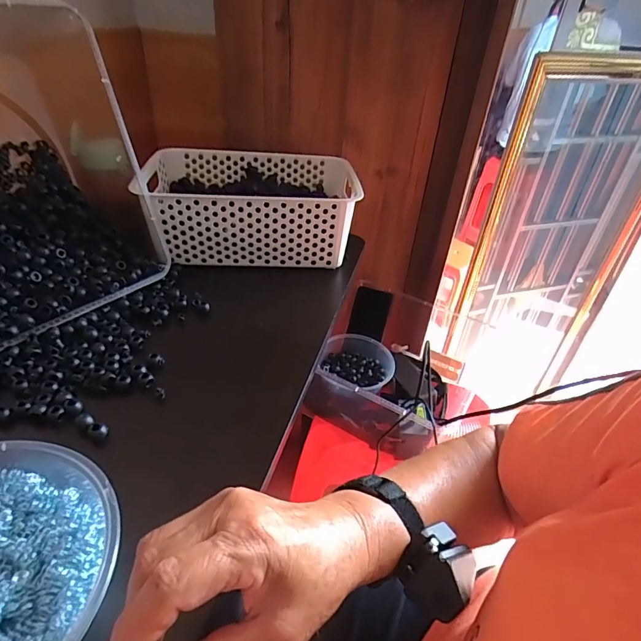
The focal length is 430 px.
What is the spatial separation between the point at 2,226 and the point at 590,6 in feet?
2.636

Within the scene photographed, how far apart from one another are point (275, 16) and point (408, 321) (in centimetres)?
56.9

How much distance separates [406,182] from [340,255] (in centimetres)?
26.9

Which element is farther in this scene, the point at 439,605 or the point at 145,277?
the point at 145,277

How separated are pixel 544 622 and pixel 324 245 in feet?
1.593

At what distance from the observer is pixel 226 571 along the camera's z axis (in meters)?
0.186

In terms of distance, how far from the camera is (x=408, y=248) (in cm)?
90.2

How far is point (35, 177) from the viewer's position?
53.7 centimetres

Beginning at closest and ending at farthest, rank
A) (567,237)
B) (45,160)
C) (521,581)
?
(521,581), (45,160), (567,237)

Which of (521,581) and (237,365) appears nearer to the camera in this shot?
(521,581)

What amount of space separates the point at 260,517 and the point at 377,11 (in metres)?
0.699

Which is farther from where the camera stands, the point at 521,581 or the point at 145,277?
the point at 145,277

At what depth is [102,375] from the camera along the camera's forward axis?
1.389 ft

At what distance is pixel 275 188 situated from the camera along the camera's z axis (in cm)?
71.8

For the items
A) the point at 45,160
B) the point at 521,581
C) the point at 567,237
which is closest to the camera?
the point at 521,581

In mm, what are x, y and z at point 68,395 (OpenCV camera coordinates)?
(-235, 69, 397)

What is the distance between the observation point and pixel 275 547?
199mm

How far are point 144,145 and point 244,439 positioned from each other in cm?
76.1

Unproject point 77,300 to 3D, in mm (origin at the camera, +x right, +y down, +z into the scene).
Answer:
(-276, -23, 483)

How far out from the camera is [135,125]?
96.8cm

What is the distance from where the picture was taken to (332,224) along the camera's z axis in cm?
58.3

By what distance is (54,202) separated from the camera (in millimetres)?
543

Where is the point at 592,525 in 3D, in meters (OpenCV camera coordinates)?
(0.133, 0.100, 0.208)
